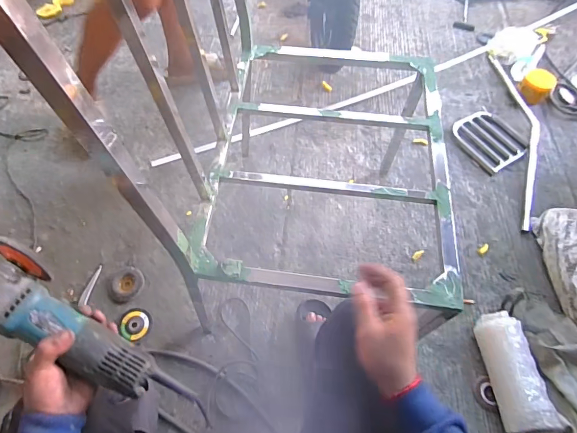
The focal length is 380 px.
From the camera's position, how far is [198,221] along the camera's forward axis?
712 mm

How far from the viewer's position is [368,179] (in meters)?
1.370

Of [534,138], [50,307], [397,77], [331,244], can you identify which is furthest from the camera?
[397,77]

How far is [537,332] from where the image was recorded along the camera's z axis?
3.602ft

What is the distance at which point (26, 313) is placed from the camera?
437mm

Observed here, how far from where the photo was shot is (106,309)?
1065 millimetres

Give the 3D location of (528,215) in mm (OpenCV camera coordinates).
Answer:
(791, -7, 1324)

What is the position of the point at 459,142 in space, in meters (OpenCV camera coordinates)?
(0.652, -0.288, 1.506)

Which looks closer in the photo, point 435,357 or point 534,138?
point 435,357

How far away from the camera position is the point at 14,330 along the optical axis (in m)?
0.426

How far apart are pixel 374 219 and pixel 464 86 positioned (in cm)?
82.8

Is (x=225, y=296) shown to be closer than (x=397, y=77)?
Yes

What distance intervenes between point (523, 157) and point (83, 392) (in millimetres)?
1540

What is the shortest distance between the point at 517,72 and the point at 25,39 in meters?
1.914

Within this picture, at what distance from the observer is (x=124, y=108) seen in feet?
4.564

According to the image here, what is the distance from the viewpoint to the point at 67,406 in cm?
44.9

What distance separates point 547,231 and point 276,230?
857 millimetres

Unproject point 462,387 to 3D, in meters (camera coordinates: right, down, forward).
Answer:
(0.449, 0.443, 1.054)

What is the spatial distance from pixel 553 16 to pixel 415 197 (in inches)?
65.67

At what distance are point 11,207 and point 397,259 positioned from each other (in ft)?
4.024

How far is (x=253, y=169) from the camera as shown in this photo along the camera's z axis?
134.6 centimetres

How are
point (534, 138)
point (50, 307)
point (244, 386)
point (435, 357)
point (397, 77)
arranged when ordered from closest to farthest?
point (50, 307) < point (244, 386) < point (435, 357) < point (534, 138) < point (397, 77)

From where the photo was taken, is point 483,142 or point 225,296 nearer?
point 225,296
